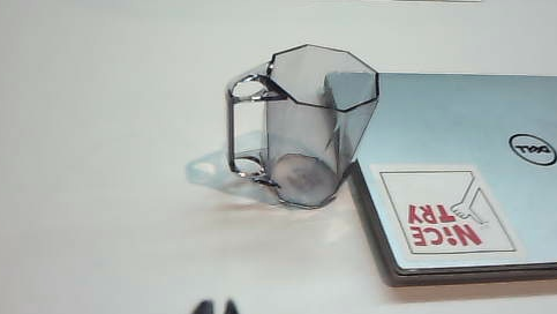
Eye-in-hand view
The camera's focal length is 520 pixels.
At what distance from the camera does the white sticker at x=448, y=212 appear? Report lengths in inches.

Around 15.1in.

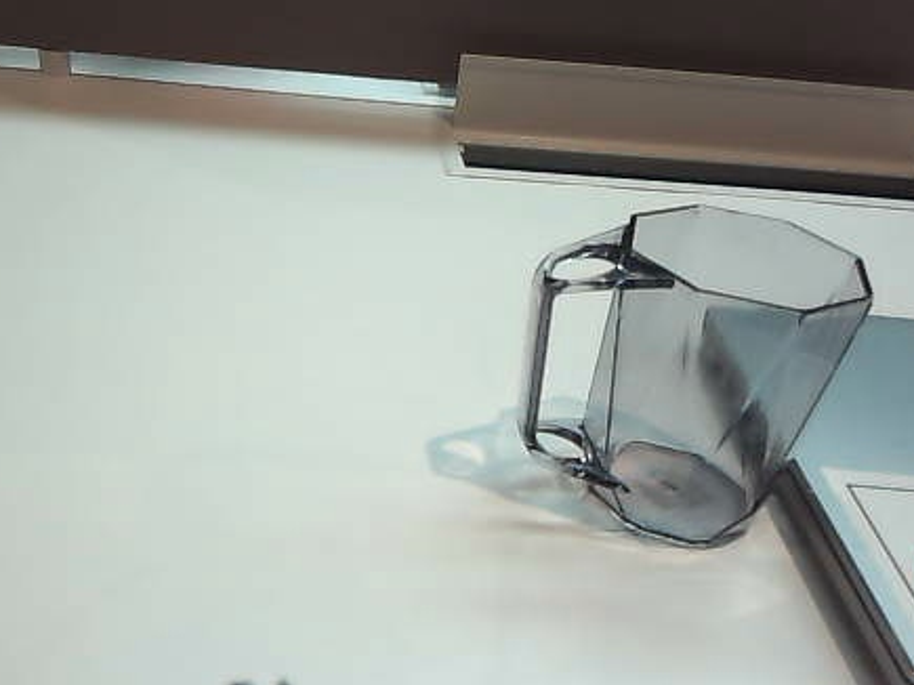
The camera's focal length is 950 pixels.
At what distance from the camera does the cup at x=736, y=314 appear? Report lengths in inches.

Around 11.4in.

